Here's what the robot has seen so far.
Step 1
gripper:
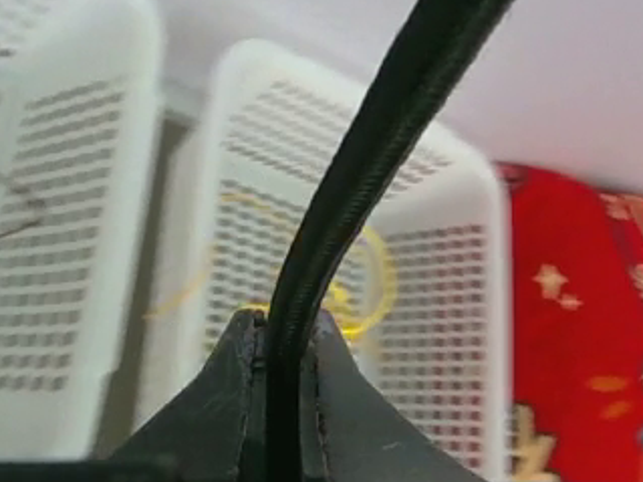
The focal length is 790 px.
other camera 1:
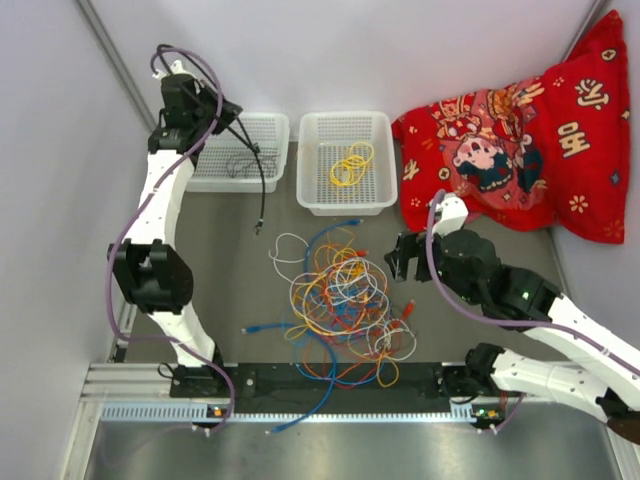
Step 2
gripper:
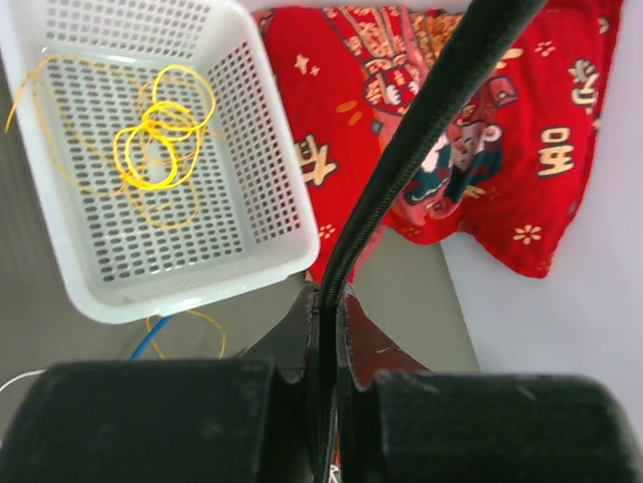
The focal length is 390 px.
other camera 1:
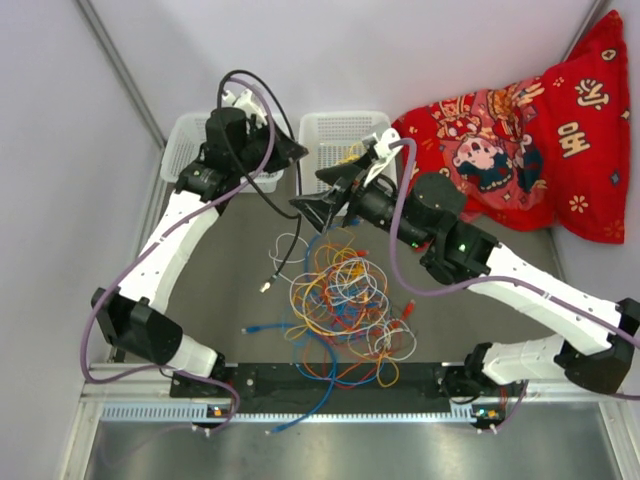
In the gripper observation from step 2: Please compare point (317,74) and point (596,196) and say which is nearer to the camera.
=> point (317,74)
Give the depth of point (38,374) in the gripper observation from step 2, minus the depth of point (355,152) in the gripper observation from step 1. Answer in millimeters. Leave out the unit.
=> 279
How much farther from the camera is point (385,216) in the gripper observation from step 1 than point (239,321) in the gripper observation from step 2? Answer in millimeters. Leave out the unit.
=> 128
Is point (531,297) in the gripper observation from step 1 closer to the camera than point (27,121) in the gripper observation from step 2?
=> nope
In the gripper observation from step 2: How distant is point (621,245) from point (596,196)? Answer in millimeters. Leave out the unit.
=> 92
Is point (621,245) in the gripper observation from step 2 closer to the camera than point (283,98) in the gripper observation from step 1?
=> nope
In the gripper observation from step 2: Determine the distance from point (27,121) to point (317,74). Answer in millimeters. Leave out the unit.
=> 340
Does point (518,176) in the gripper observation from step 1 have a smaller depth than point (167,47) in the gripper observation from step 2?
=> nope
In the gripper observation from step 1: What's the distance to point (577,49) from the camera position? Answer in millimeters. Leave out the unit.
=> 487
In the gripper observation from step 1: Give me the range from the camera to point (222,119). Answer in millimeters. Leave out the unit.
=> 427
